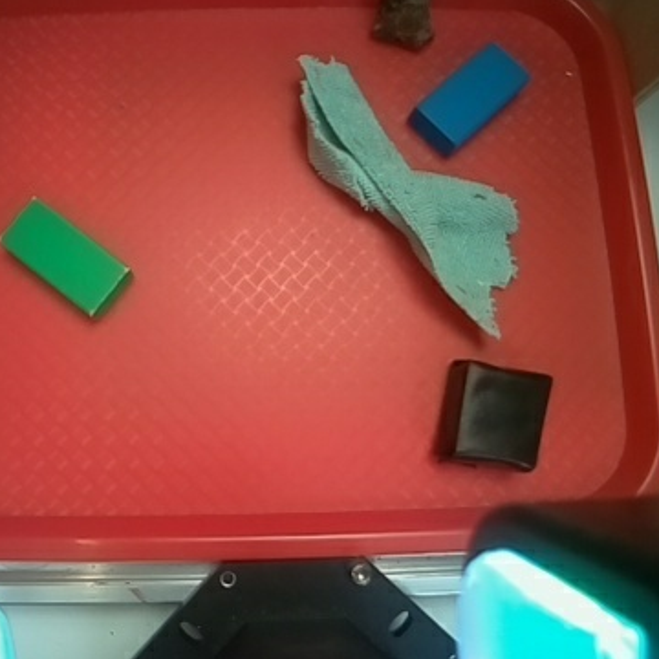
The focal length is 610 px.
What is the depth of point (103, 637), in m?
0.286
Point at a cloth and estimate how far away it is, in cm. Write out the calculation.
Pixel: (409, 198)
Opposite edges: (302, 79), (512, 279)
Size in pixels = √((512 − 302)² + (279 − 79)²) = 290 px
True size ≈ 14.5 cm
Distance from the camera = focal length × true size ÷ size in pixels = 610 × 14.5 ÷ 290 = 30.5 cm
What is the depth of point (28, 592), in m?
0.286
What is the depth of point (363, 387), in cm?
29.7
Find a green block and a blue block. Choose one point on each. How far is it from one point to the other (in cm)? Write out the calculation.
Green block: at (64, 257), depth ≈ 29.3 cm
Blue block: at (467, 99), depth ≈ 30.5 cm
Difference across the image ≈ 21.9 cm
Depth difference = 30.5 − 29.3 = 1.2 cm
Straight-line distance = √(difference across the image² + depth difference²) = √(21.9² + 1.2²) = 21.9 cm
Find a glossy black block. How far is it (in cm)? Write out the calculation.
Pixel: (496, 414)
Opposite edges: (442, 408), (543, 427)
Size in pixels = √((543 − 442)² + (427 − 408)²) = 103 px
True size ≈ 4.6 cm
Distance from the camera = focal length × true size ÷ size in pixels = 610 × 4.6 ÷ 103 = 27.2 cm
